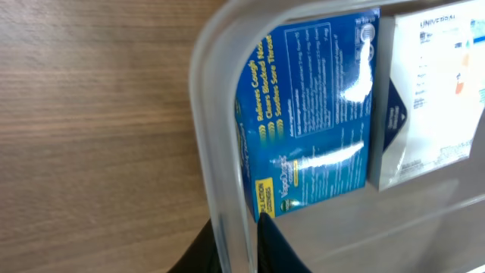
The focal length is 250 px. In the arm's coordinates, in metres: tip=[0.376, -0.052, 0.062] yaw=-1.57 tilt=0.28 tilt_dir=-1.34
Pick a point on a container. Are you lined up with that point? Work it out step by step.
Container: at (381, 235)
Spot straight below the gripper: (212, 148)
Offset right in the image ≈ 0.166 m
Offset up in the image ≈ -0.117 m
Image right, in the arm's axes = (cos(yaw), sin(yaw)) = (cos(-1.57), sin(-1.57)) = (0.001, -1.000)
Image up, in the arm's axes = (-sin(yaw), cos(yaw)) = (1.000, 0.001)
Move = offset right · image right + offset up · image up = 0.166 · (0.001, -1.000) + (-0.117) · (1.000, 0.001) = (-0.117, -0.166) m
Goal = tip + move = (0.376, -0.052) + (-0.117, -0.166) = (0.259, -0.218) m
Length of the move = √((-0.117)² + (-0.166)²) = 0.203 m
Lined up (within 0.02 m)? 0.203 ≥ 0.02, so no
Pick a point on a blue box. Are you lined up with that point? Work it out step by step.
Blue box: at (304, 95)
Spot straight below the gripper: (212, 148)
Offset right in the image ≈ 0.040 m
Offset up in the image ≈ 0.041 m
Image right, in the arm's axes = (cos(yaw), sin(yaw)) = (cos(-1.57), sin(-1.57)) = (0.001, -1.000)
Image up, in the arm's axes = (-sin(yaw), cos(yaw)) = (1.000, 0.001)
Move = offset right · image right + offset up · image up = 0.040 · (0.001, -1.000) + 0.041 · (1.000, 0.001) = (0.041, -0.040) m
Goal = tip + move = (0.376, -0.052) + (0.041, -0.040) = (0.417, -0.092) m
Length of the move = √(0.041² + (-0.040)²) = 0.057 m
Lined up (within 0.02 m)? 0.057 ≥ 0.02, so no
